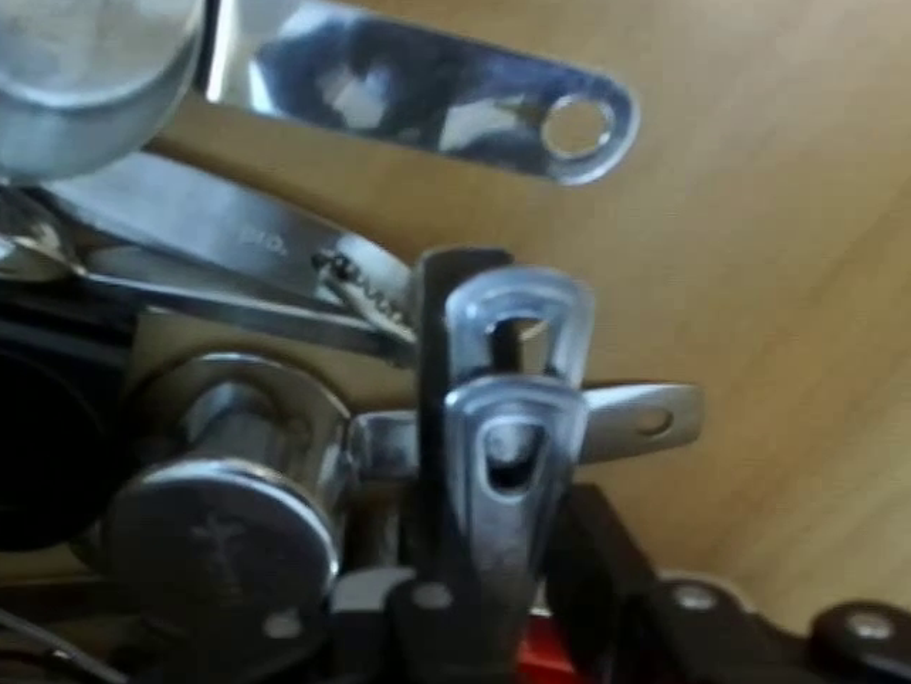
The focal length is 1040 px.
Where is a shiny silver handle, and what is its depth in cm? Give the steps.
Location: (315, 63)
Edge pixels: (212, 34), (631, 142)
Span in the image = √((631 − 212)² + (142 − 34)²) = 433 px
Real span ≈ 6.1 cm
Distance from the camera = focal length × real span ÷ span in the image = 1040 × 6.1 ÷ 433 = 14.7 cm
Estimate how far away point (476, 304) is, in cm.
15.1
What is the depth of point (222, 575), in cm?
20.4
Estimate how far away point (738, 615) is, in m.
0.125
